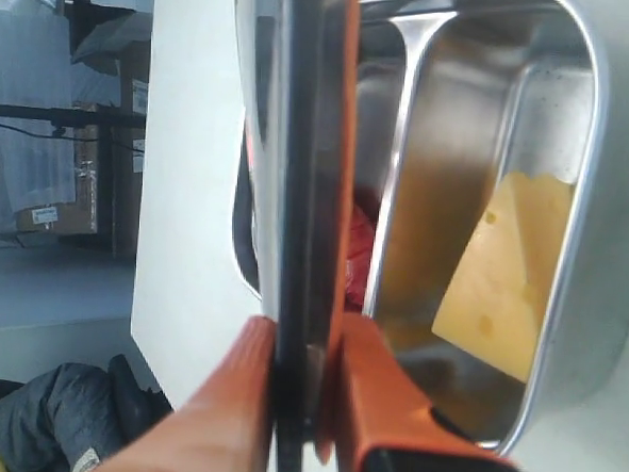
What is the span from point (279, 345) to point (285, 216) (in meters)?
0.025

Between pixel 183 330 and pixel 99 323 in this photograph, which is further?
pixel 99 323

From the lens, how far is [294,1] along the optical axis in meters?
0.073

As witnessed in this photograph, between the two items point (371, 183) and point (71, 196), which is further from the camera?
point (71, 196)

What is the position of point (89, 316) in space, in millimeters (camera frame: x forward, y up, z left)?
(1591, -242, 673)

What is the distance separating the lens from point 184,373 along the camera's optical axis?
615mm

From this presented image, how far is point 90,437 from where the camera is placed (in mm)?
855

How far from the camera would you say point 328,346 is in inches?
3.69

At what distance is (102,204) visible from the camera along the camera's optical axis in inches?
72.12

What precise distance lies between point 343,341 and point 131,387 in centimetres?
89.5

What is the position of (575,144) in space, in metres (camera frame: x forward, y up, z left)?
(0.191, 0.033, -0.094)

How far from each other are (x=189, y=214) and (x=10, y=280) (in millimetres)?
1576

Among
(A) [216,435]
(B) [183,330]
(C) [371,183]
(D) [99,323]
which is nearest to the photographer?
(A) [216,435]

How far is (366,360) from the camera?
95 mm

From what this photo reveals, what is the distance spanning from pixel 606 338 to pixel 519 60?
10.9 cm

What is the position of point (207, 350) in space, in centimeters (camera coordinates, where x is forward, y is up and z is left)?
(54.7, -11.7, 11.1)

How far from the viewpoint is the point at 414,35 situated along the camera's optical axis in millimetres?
204

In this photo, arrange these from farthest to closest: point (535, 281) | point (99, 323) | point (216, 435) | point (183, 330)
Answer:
point (99, 323)
point (183, 330)
point (535, 281)
point (216, 435)

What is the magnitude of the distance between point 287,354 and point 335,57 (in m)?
0.051

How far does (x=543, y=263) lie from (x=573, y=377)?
43 millimetres

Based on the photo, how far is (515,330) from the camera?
0.181m

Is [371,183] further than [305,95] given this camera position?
Yes

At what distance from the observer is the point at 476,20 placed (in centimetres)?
19.5
